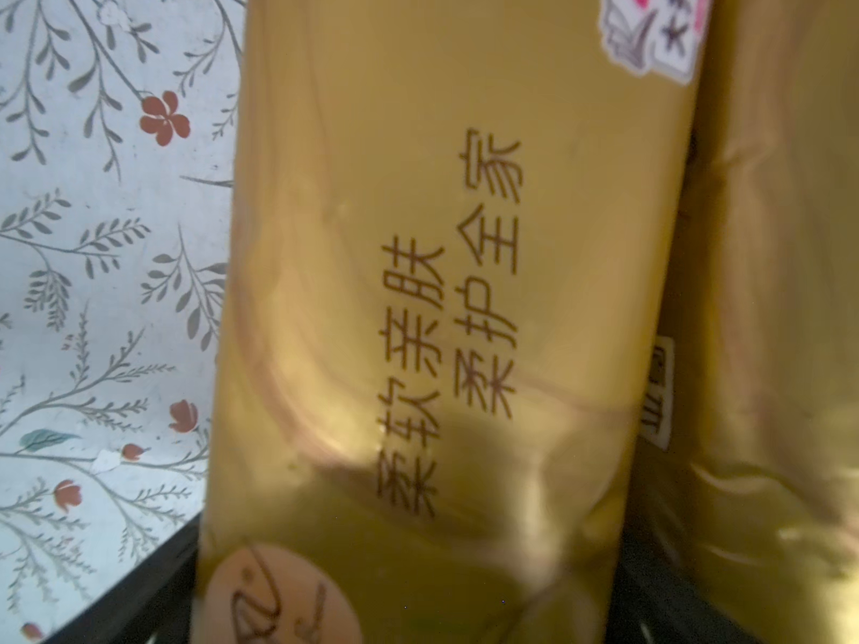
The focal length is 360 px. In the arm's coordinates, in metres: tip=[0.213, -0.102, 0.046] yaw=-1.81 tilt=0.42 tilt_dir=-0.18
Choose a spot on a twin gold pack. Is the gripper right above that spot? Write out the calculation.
Twin gold pack: at (823, 334)
Spot straight below the gripper: (413, 457)
Offset right in the image: about 0.067 m
Offset up in the image: about 0.049 m
Image right, in the arm's axes = (cos(yaw), sin(yaw)) = (cos(-1.81), sin(-1.81)) = (-0.237, -0.972)
Image up, in the arm's axes = (-sin(yaw), cos(yaw)) = (0.972, -0.237)
Move = offset right * image right + offset up * image up = 0.067 * (-0.237, -0.972) + 0.049 * (0.972, -0.237) = (0.032, -0.077) m
Goal = tip + move = (0.213, -0.102) + (0.032, -0.077) = (0.245, -0.179) m
Distance to move = sqrt(0.032^2 + (-0.077)^2) = 0.083 m
Lined up (within 0.02 m)? 0.083 >= 0.02, so no
